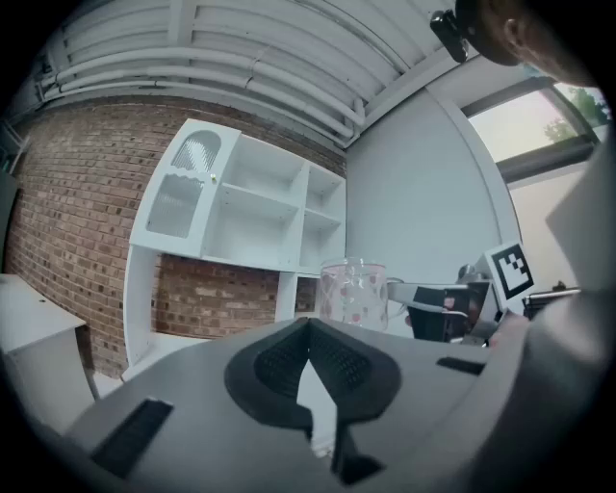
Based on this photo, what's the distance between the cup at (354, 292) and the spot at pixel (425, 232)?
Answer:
roughly 93.5 cm
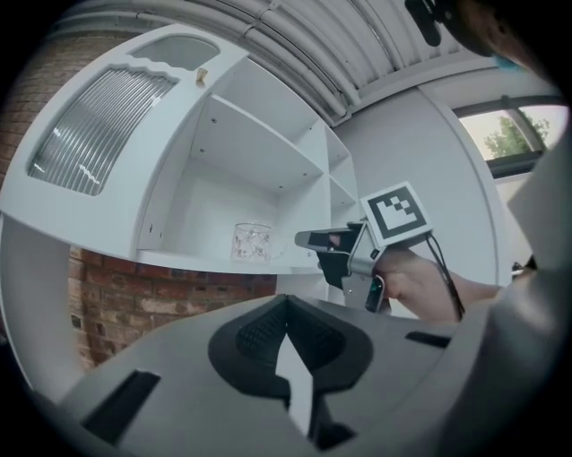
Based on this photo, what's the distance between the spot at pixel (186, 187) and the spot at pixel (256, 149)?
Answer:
roughly 24.7 cm
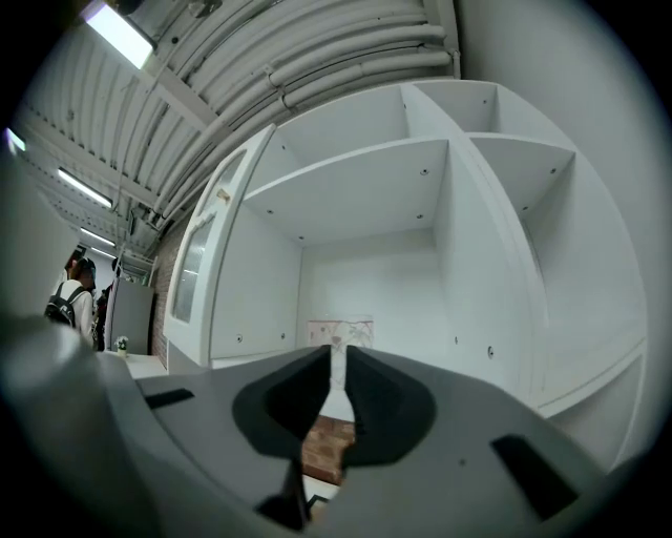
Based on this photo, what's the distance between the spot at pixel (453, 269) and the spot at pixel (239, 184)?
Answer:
roughly 46.7 cm
